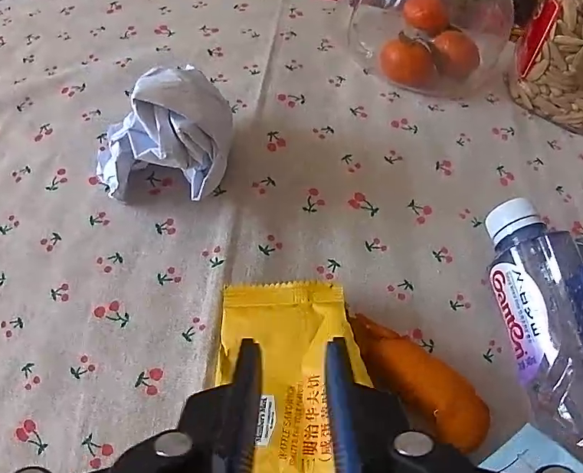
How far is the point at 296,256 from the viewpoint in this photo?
0.255 m

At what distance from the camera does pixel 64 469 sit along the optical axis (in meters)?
0.182

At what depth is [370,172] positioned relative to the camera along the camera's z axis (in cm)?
29.1

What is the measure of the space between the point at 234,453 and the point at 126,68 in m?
0.313

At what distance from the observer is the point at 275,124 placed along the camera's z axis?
0.986 feet

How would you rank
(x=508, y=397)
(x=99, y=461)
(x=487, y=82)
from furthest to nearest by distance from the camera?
(x=487, y=82)
(x=508, y=397)
(x=99, y=461)

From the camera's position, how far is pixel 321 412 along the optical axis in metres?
0.186

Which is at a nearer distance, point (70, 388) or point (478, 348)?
point (70, 388)

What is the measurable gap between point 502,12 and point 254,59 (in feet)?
0.624

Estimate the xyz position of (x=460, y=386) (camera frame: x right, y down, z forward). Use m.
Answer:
(0.077, 0.069, 0.199)

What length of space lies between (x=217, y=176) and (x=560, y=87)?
0.896 ft

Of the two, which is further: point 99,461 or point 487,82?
point 487,82

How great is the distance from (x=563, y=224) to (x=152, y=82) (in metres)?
0.272

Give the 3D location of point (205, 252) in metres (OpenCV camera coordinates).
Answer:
(-0.045, 0.008, 0.247)

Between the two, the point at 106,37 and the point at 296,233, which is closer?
the point at 296,233

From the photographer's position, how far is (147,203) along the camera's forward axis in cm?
26.1

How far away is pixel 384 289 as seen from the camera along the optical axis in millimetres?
250

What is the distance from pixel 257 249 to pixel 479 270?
12.9cm

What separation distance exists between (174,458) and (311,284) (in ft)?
0.513

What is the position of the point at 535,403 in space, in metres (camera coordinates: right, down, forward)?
(0.121, 0.083, 0.202)

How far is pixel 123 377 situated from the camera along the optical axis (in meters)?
0.209

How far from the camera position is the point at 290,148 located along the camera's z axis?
293mm

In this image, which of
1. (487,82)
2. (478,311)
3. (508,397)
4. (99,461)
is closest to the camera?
(99,461)
